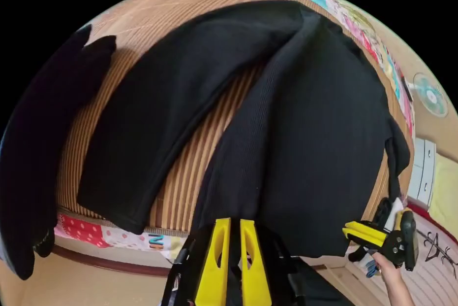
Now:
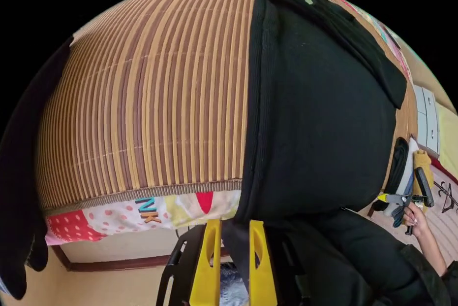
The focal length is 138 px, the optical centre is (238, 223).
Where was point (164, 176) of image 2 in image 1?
[174, 223]
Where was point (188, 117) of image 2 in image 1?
[200, 188]
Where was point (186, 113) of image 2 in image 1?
[199, 184]
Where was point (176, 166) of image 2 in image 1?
[184, 219]
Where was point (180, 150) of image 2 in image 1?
[190, 209]
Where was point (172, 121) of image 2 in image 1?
[188, 188]
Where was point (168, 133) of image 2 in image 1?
[184, 196]
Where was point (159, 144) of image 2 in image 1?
[175, 201]
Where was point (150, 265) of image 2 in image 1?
[132, 272]
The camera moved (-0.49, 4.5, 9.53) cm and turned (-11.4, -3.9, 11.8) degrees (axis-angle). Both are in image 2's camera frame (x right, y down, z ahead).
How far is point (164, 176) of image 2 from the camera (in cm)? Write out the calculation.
In image 1: (174, 223)
Lens distortion: too large to triangulate
Depth by eye ≈ 19.4 cm
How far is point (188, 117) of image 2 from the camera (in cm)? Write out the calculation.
In image 1: (200, 188)
Lens distortion: too large to triangulate
Depth by eye ≈ 15.5 cm
